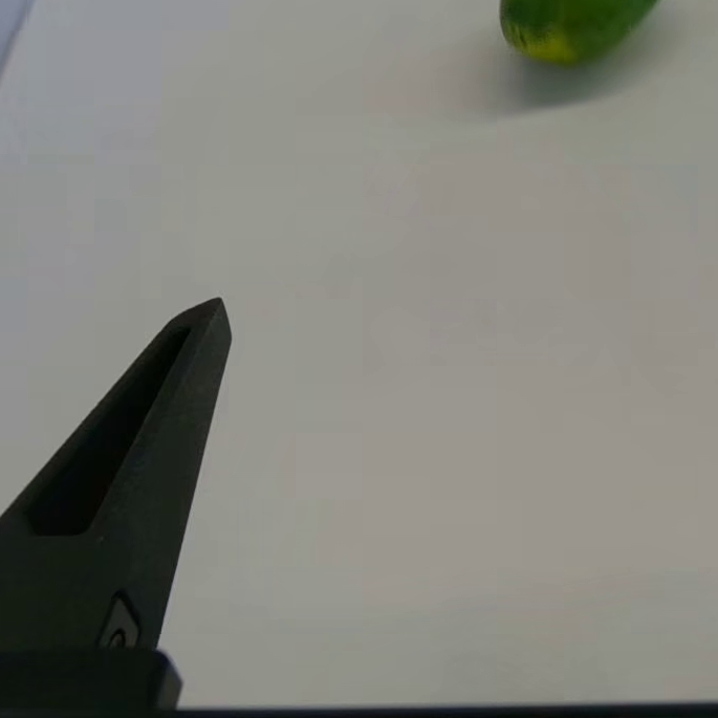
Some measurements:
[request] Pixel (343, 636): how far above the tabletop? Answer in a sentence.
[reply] Relative to the tabletop, the height of pixel (343, 636) is 0.0 cm.
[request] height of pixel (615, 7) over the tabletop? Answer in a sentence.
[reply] Pixel (615, 7) is 3.4 cm above the tabletop.
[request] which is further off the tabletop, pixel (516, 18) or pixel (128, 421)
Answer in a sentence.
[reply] Of pixel (516, 18) and pixel (128, 421), pixel (128, 421) is higher.
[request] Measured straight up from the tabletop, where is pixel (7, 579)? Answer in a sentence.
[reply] Measured up from the tabletop, pixel (7, 579) is at 15.1 cm.
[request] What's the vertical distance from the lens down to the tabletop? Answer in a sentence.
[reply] The lens's height over the tabletop is 20.8 cm.
